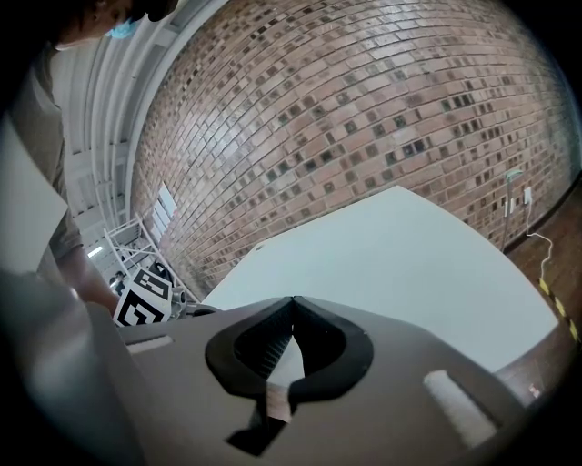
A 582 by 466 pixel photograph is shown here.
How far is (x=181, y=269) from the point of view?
1.577 m

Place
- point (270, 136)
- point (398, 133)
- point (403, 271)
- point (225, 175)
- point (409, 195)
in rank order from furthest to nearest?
point (225, 175)
point (270, 136)
point (398, 133)
point (409, 195)
point (403, 271)

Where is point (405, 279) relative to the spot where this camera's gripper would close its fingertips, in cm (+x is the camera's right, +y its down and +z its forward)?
(16.9, 1.8, 5.3)

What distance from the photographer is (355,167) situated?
500mm

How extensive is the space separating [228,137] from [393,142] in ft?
2.498

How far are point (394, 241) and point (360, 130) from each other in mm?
455

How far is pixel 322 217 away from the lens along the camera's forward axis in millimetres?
612

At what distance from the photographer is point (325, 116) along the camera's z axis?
0.445 m

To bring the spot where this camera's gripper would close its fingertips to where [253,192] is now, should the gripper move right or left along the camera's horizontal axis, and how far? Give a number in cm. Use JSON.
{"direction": "left", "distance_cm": 20.2}

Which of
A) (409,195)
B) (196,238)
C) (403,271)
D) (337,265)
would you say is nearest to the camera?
(403,271)

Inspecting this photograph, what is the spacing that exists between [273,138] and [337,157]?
29.7 centimetres

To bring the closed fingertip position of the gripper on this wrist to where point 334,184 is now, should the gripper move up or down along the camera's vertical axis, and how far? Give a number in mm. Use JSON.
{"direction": "up", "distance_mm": 250}

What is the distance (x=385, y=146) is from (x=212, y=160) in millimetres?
874

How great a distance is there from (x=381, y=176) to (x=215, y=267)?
1.394m

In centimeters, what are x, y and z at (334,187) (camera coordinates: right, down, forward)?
(17.8, -18.7, 56.3)

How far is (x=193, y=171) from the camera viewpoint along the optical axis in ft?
2.523

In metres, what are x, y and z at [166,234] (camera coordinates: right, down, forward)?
(-1.496, 0.046, 1.299)

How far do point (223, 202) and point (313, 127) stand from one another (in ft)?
2.137

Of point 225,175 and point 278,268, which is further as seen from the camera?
point 225,175

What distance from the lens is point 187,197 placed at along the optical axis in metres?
0.891

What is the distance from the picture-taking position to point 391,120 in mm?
371

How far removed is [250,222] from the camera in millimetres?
795

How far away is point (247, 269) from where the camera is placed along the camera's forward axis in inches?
21.22

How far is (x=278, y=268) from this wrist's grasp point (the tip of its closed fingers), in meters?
0.322

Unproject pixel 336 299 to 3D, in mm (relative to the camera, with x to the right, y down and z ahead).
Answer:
(73, 114, 206)

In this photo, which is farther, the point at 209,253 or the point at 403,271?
the point at 209,253
